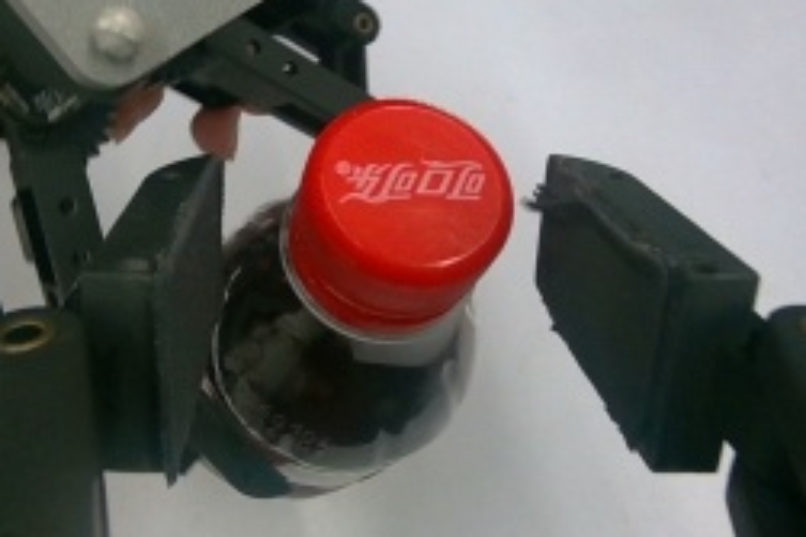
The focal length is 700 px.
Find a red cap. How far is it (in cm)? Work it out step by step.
Position in the image: (399, 226)
Edges: (344, 324), (447, 117)
Size in pixels = sqrt((447 - 344)^2 + (324 - 117)^2) = 231 px
Real size ≈ 3.6 cm
Depth = focal length * real size / size in pixels = 700 * 3.6 / 231 = 10.9 cm
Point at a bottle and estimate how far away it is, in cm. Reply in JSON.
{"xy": [358, 258], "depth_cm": 9.8}
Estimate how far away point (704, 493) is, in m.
0.29
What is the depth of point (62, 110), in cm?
12.6
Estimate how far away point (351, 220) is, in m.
0.10
